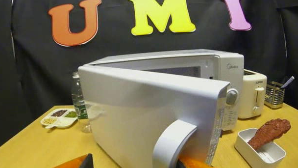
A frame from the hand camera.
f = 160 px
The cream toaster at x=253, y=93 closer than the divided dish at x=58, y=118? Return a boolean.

True

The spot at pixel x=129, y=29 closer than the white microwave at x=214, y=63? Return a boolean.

False

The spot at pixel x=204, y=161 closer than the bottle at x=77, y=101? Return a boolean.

True

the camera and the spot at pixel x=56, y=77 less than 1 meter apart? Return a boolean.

True

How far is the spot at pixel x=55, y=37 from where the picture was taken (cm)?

70.2 centimeters

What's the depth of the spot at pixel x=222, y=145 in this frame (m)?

0.349 meters

